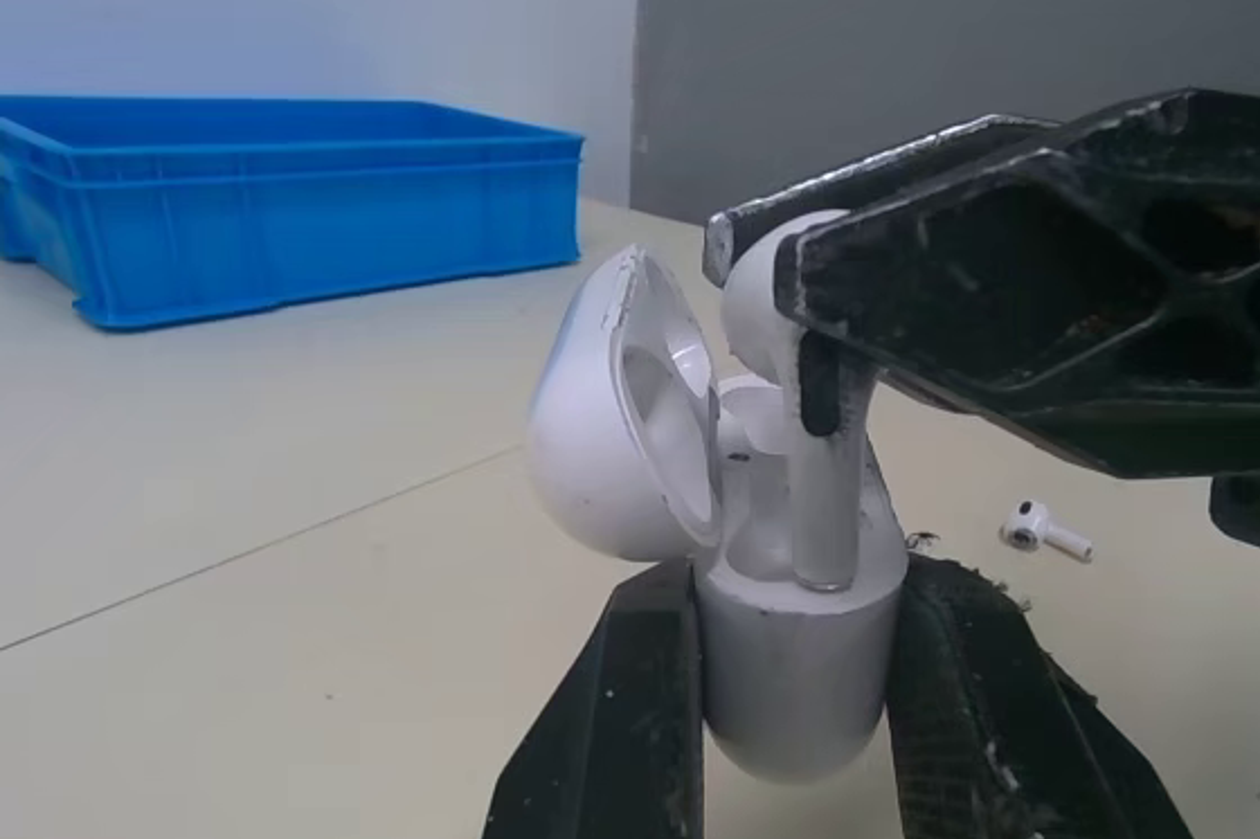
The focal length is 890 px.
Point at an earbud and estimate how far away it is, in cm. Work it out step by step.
Pixel: (1027, 529)
Opposite edges: (1012, 517), (1090, 557)
Apparent size = sqrt((1090 - 1012)^2 + (557 - 517)^2) = 88 px
Actual size: about 2.9 cm
Distance from the camera = focal length * actual size / apparent size = 890 * 2.9 / 88 = 29.3 cm
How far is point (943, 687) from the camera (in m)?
0.07
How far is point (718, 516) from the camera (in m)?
0.08
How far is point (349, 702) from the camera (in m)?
0.21
